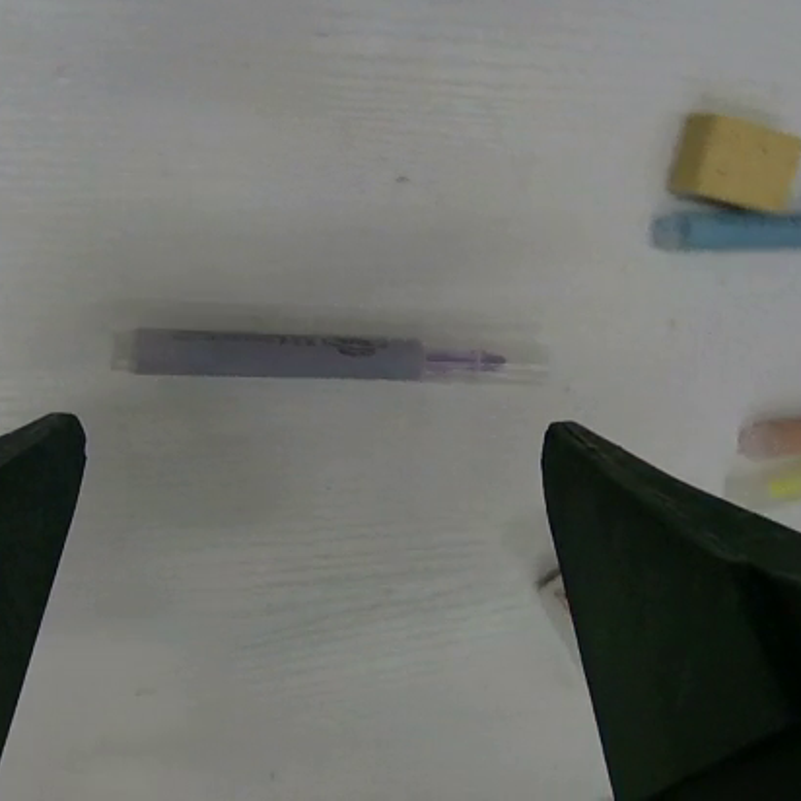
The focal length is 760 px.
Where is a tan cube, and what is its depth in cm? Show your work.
Location: (735, 160)
Edge pixels: (728, 202), (748, 121)
Apparent size = sqrt((748 - 728)^2 + (202 - 121)^2) = 83 px
Physical size: about 2.2 cm
Depth = focal length * physical size / apparent size = 760 * 2.2 / 83 = 20.1 cm
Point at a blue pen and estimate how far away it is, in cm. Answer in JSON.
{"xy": [687, 228], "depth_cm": 21.4}
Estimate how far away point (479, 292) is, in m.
0.211
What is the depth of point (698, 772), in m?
0.085
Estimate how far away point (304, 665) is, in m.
0.234
